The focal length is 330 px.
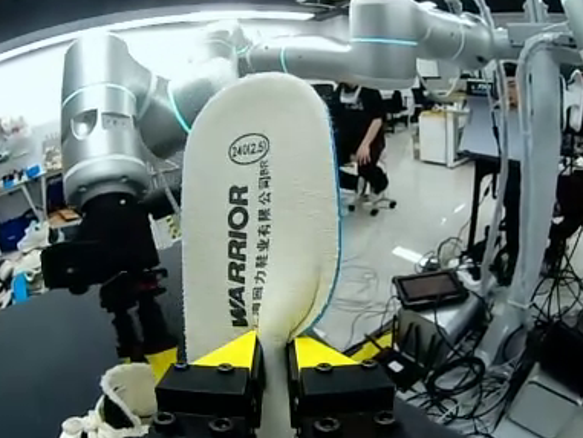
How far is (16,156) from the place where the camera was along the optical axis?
3.253 metres

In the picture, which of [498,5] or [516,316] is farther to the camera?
[498,5]

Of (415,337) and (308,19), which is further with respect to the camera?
(308,19)

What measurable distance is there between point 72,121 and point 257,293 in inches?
11.52

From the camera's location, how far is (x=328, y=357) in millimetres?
102

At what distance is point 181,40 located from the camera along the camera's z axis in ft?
13.562

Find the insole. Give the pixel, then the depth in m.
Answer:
(260, 218), 0.128 m

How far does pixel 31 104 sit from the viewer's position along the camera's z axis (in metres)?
3.214

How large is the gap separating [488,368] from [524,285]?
0.337 meters

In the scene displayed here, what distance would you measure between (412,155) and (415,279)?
3.619m

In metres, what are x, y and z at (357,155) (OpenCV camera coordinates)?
(0.527, -0.506, 2.517)

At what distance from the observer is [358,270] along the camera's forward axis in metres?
1.977

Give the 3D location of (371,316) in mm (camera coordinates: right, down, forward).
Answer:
(407, 493, 1563)

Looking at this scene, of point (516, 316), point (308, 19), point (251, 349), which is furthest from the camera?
point (308, 19)

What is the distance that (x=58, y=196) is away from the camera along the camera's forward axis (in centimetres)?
337.7

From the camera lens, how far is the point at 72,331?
464 millimetres

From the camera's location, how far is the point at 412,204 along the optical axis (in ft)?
9.400

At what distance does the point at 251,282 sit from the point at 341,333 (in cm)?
147.4
